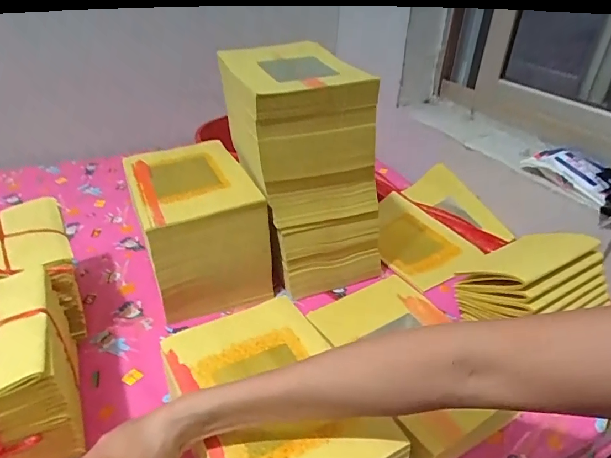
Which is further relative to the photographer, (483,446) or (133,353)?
(133,353)

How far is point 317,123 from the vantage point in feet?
1.771

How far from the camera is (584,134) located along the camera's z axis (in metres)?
0.718

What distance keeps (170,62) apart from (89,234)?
0.475 metres

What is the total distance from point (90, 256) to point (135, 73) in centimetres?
62.8

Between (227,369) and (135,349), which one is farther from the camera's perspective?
(135,349)

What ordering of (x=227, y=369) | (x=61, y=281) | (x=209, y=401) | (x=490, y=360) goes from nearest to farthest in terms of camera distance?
1. (x=490, y=360)
2. (x=209, y=401)
3. (x=227, y=369)
4. (x=61, y=281)

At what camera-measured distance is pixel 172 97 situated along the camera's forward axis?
1167mm

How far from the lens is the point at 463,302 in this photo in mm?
587

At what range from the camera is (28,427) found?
39.5 cm

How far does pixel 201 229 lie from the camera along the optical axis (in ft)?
1.780

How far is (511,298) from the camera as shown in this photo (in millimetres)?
523

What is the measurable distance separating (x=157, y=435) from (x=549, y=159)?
673 millimetres

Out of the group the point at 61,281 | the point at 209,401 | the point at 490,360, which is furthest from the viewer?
the point at 61,281

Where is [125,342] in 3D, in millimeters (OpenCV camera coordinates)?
(-242, 153, 577)

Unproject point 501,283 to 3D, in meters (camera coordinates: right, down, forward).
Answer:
(0.243, 0.067, 0.531)

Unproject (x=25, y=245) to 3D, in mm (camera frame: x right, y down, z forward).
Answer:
(-346, 20, 529)

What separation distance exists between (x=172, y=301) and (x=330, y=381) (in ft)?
1.041

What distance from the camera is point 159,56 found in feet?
3.400

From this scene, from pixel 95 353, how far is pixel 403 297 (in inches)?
16.50

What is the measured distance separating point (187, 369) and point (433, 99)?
30.11 inches

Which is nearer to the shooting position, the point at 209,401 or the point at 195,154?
the point at 209,401

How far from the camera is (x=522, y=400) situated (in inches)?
11.79
